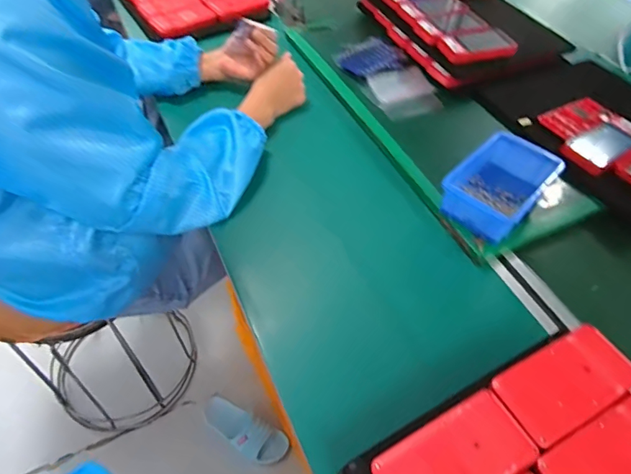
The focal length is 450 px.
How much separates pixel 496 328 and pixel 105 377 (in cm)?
113.5

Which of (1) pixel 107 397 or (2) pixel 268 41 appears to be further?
(1) pixel 107 397

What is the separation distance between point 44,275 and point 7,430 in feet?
3.313

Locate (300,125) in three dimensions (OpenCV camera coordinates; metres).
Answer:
(-0.023, -0.172, 0.694)

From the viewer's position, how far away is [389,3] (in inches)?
34.01

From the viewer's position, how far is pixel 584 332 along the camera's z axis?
0.416 meters

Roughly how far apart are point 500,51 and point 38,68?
685 mm

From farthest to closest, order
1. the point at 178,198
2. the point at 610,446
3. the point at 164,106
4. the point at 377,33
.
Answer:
the point at 377,33
the point at 164,106
the point at 178,198
the point at 610,446

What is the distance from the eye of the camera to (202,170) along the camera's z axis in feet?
1.885

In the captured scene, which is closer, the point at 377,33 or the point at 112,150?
the point at 112,150

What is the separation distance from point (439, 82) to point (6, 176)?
2.149 ft

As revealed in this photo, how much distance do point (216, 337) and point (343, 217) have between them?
2.558 ft

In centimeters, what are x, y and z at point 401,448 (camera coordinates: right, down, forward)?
(6.8, 16.9, 35.7)

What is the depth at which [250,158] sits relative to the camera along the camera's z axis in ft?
2.056

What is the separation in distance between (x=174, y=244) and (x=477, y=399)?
1.825 feet

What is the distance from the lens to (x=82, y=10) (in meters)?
0.431

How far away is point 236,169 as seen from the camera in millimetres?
613

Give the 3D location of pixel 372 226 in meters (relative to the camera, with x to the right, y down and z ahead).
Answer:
(0.078, -0.015, 0.612)

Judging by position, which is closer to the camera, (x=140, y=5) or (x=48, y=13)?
(x=48, y=13)

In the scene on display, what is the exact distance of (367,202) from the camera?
2.019 ft

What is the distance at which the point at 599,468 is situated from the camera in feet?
1.146

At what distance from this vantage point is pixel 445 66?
30.44 inches

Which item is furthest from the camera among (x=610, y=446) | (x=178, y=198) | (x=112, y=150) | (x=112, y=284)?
(x=112, y=284)
